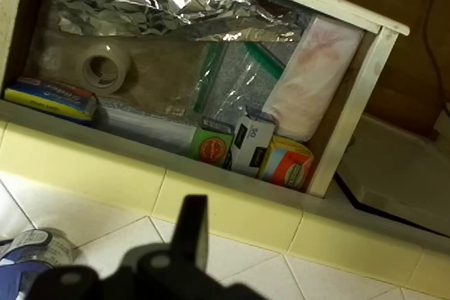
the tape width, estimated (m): 0.059
